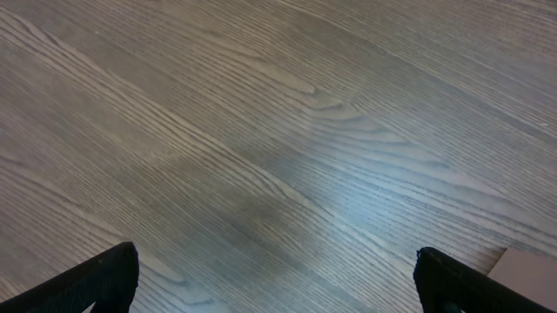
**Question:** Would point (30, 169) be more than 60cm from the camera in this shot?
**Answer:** no

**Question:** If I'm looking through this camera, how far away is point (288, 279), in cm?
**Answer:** Around 33.0cm.

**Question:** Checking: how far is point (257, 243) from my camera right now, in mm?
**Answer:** It's roughly 338mm from the lens.

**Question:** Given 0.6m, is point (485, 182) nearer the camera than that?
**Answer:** yes

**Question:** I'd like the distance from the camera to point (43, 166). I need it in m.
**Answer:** About 0.367m.

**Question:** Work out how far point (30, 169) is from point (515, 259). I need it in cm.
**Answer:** approx 59.6cm

